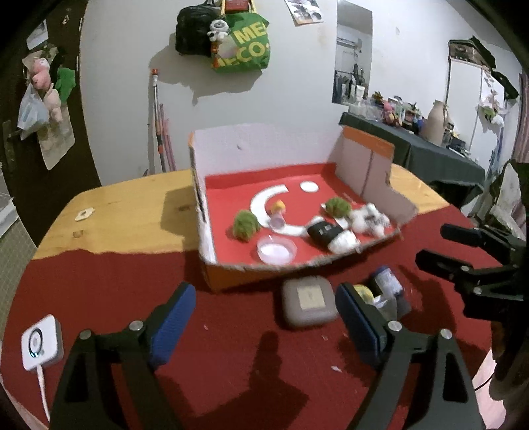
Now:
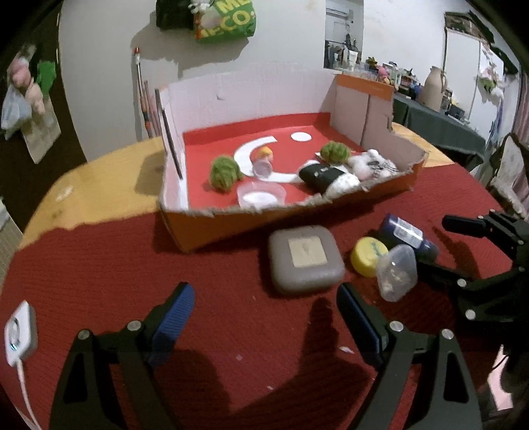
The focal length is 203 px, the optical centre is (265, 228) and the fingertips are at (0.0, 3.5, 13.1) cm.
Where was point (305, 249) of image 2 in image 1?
[309, 296]
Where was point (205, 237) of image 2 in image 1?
[233, 283]
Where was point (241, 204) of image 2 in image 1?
[263, 261]
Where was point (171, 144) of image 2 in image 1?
[200, 196]
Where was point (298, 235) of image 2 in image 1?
[304, 284]
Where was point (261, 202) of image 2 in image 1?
[277, 257]
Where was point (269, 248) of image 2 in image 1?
[282, 294]
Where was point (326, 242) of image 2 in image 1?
[325, 291]
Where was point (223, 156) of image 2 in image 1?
[245, 211]
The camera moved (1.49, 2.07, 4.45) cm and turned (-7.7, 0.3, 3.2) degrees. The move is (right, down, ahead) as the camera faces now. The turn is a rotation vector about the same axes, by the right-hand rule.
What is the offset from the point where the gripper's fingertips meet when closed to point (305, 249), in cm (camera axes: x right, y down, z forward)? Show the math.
In image 1: (309, 296)
Lens distortion: too large to triangulate
Estimated depth: about 13.2 cm
Right of the camera = (x - centre x) * depth / focal length = (305 - 265) * 13.2 / 203 = 2.6 cm
Down from the camera = (y - centre y) * depth / focal length = (249 - 228) * 13.2 / 203 = 1.4 cm
From the fingertips = (right, down, depth) - fingertips = (2.6, 1.4, 13.2) - (0.0, 3.5, 13.1) = (2.6, -2.1, 0.1) cm
Between the fingers? no
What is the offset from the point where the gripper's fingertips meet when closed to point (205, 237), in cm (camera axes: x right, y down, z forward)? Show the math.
In image 1: (233, 283)
Lens distortion: small
Corrected for the turn = (233, 283) rotated by (7.7, -0.3, -3.2) degrees = (235, 256)
Disparity in x = 235 - 205 = 30 px
Pixels from centre = 235 - 265 = -30 px
Depth = (focal length * move right - pixels from centre * move ahead) / disparity = (203 * 1.49 - (-30) * 4.45) / 30 = (302.47 - (-133.5)) / 30 = 435.97 / 30 = 14.5 cm
Right of the camera = (x - centre x) * depth / focal length = (205 - 265) * 14.5 / 203 = -4.3 cm
Down from the camera = (y - centre y) * depth / focal length = (237 - 228) * 14.5 / 203 = 0.6 cm
From the fingertips = (right, down, depth) - fingertips = (-4.3, 0.6, 14.5) - (0.0, 3.5, 13.1) = (-4.3, -2.9, 1.4) cm
Between the fingers? no
